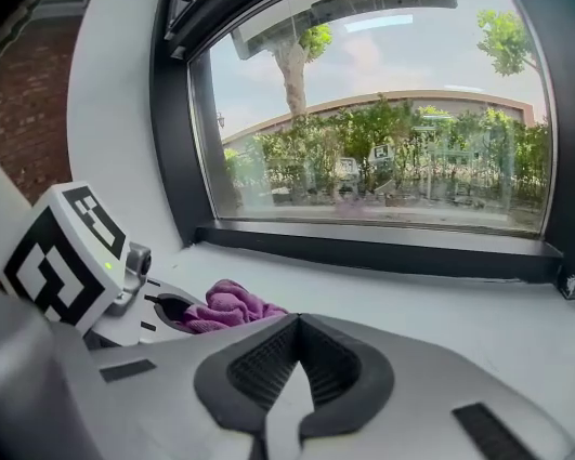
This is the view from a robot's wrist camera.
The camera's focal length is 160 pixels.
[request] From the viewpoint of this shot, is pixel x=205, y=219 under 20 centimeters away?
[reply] no
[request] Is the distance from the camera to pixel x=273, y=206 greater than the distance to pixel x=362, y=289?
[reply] yes
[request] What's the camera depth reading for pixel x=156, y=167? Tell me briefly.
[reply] Pixel x=156, y=167 is at a depth of 41.1 centimeters.
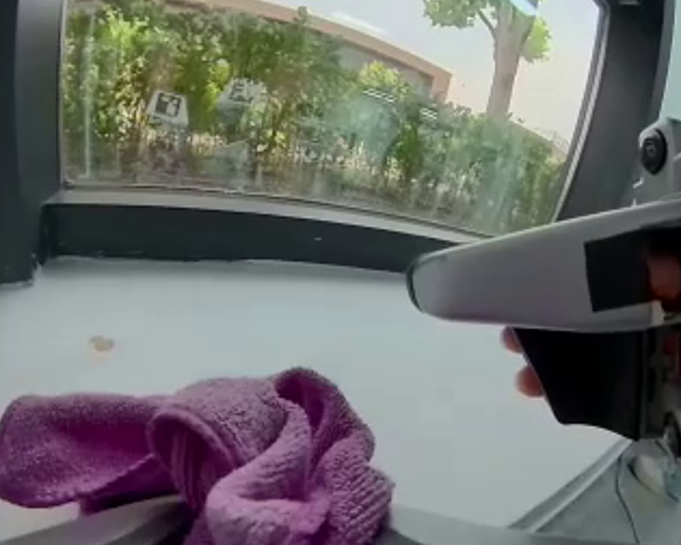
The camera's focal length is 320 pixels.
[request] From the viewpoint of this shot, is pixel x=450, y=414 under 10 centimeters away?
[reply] no
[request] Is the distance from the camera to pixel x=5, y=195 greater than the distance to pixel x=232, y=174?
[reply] no
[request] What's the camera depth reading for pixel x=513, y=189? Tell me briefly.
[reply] Pixel x=513, y=189 is at a depth of 61.7 centimeters.
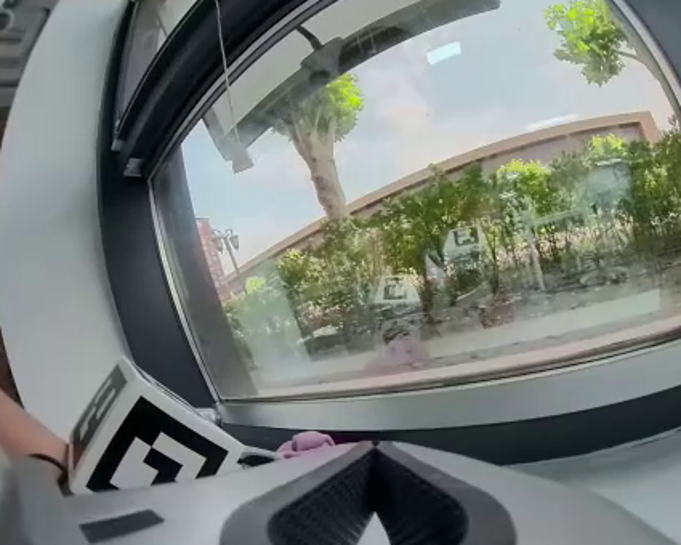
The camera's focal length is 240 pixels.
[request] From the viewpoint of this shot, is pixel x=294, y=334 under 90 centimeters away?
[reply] yes
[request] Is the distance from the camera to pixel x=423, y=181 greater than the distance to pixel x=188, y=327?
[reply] no
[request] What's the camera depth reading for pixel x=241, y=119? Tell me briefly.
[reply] Pixel x=241, y=119 is at a depth of 41.1 centimeters.
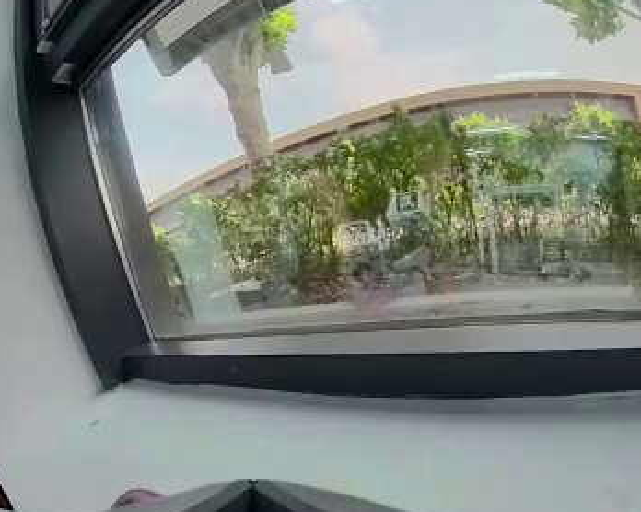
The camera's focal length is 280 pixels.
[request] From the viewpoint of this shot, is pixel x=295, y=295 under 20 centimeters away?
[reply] no
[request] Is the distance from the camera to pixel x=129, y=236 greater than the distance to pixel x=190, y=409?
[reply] yes
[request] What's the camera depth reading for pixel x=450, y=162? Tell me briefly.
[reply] Pixel x=450, y=162 is at a depth of 32.1 centimeters.
